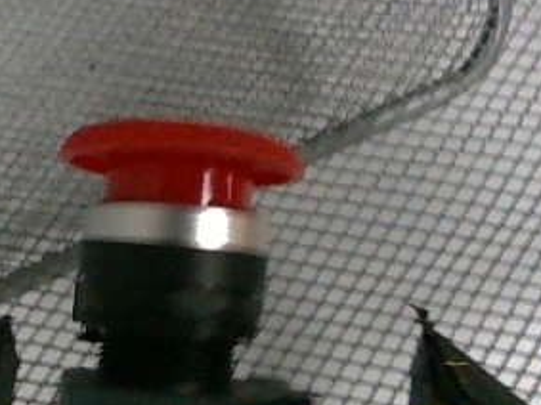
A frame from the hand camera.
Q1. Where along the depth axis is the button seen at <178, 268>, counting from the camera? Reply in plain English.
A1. About 4.4 in.

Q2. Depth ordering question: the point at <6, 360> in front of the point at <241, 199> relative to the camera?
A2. Yes

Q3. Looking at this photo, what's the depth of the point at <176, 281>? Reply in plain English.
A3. Roughly 4.4 in.

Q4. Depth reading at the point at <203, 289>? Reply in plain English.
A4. Somewhere near 4.4 in.

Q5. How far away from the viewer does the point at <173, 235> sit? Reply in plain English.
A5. Roughly 4.5 in from the viewpoint.

